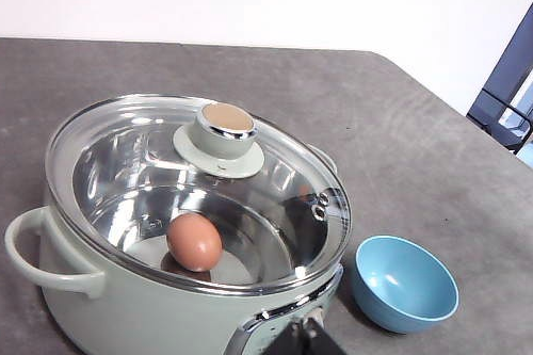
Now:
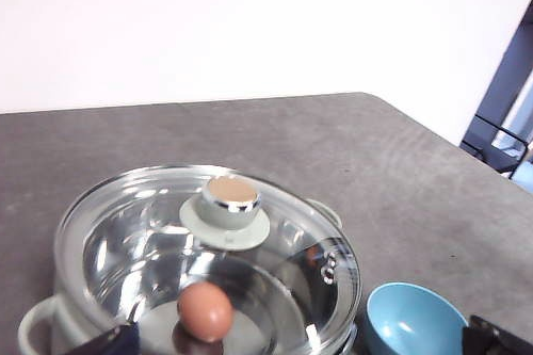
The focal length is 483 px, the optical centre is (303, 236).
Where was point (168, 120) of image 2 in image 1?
[171, 60]
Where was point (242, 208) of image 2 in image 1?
[237, 135]
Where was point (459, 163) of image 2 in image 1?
[462, 131]
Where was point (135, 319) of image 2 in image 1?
[126, 245]
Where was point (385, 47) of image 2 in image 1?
[398, 6]
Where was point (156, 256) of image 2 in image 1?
[149, 187]
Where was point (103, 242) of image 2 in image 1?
[97, 165]
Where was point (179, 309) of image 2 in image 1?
[169, 239]
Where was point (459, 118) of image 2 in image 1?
[467, 90]
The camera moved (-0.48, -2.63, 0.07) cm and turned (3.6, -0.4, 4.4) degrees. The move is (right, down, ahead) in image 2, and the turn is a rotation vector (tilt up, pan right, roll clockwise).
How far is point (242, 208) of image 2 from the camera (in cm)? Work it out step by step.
Same point in image 1: (237, 135)
Lens distortion: small
Without the rotation = (237, 135) rotated by (-3.6, 0.4, -4.4) degrees = (235, 172)
Disparity in y = 172 − 208 = -36 px
Pixels from centre = 172 − 236 = -64 px
Depth = (focal length × move down − pixels from centre × move ahead) / disparity = (483 × (-2.63) − (-64) × 0.07) / (-36) = (-1270.29 − (-4.48)) / (-36) = -1265.81 / (-36) = 35.2 cm
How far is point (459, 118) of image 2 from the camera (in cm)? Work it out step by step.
Same point in image 1: (467, 90)
Lens distortion: small
Without the rotation = (467, 90) rotated by (-3.6, 0.4, -4.4) degrees = (457, 110)
Disparity in y = 110 − 118 = -8 px, too small to triangulate
Depth ≈ 164.0 cm
